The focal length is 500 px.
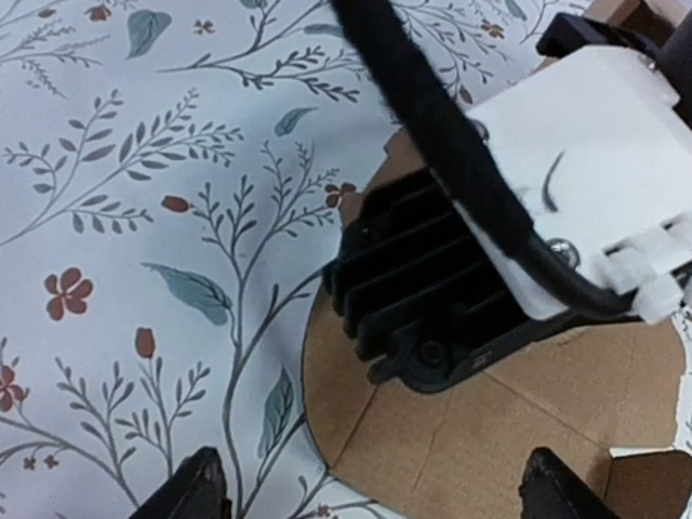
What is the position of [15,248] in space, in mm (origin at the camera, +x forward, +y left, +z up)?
(139, 106, 1)

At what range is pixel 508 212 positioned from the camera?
0.059 metres

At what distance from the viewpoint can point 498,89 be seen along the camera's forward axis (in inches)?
10.15

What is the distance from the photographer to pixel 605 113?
8.1 centimetres

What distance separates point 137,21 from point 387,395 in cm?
18.5

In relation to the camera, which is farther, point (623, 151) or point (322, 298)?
point (322, 298)

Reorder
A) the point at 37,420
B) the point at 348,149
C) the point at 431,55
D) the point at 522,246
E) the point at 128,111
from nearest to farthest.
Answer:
the point at 522,246 < the point at 37,420 < the point at 128,111 < the point at 348,149 < the point at 431,55

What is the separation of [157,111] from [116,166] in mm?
29

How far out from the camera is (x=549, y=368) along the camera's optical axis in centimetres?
18.7

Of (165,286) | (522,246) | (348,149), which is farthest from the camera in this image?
(348,149)

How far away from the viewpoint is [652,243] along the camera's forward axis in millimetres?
69

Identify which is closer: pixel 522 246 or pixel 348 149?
pixel 522 246

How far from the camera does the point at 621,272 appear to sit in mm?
69

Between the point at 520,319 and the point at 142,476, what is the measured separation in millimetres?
112

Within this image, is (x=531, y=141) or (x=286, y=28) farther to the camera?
(x=286, y=28)

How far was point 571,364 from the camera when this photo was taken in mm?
191

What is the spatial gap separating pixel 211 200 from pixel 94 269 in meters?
0.047

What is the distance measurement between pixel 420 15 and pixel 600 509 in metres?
0.267

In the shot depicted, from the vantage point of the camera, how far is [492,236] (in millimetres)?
61

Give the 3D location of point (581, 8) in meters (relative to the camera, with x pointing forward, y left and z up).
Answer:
(0.362, -0.201, 0.213)

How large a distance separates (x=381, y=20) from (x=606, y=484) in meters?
0.198

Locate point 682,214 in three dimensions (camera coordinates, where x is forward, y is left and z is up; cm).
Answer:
(7.2, -5.7, 0.7)

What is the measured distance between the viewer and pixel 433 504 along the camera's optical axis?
0.495ft
